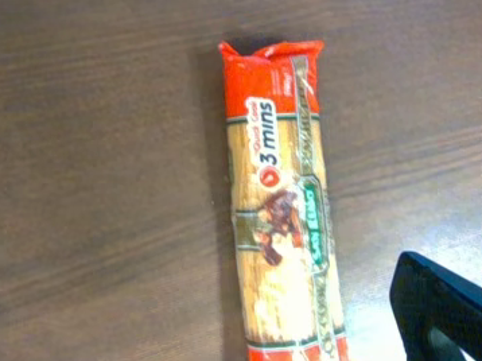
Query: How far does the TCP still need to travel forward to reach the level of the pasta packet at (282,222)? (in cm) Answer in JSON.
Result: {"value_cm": 21.1}
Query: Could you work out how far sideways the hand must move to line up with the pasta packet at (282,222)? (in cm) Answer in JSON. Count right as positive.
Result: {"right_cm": 8.2}
